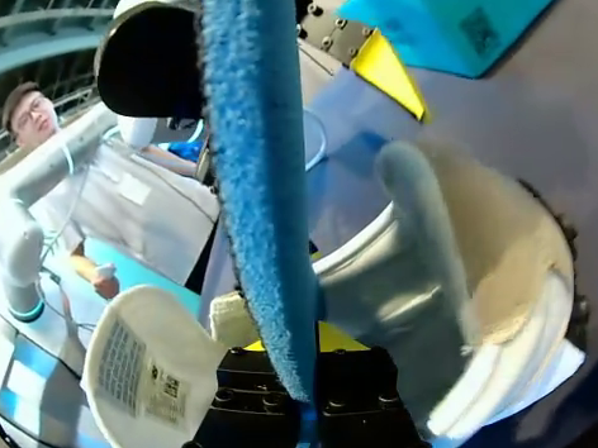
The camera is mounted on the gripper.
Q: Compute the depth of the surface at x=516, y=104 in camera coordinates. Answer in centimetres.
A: 15.2
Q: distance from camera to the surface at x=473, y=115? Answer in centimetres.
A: 19.2
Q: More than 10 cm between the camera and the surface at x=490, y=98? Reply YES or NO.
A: YES
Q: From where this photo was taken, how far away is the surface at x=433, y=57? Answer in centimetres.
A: 24.8
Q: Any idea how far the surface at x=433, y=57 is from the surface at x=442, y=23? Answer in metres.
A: 0.081
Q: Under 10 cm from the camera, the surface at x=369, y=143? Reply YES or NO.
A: NO
